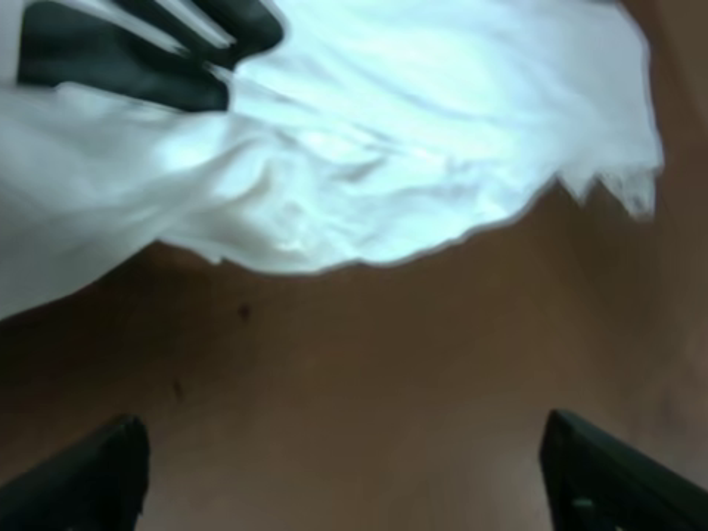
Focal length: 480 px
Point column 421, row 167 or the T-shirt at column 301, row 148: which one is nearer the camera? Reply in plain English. the T-shirt at column 301, row 148
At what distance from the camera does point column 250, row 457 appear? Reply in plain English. It's 17.4cm away.
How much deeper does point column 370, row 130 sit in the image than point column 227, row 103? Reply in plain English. Point column 370, row 130 sits 5.2cm further back.
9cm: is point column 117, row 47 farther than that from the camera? Yep.
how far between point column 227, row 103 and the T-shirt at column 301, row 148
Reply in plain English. Straight line: 4.0cm.
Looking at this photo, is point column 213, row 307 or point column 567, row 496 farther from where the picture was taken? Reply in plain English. That would be point column 213, row 307.
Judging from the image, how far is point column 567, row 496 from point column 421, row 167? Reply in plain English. Best guess: 21.3cm.
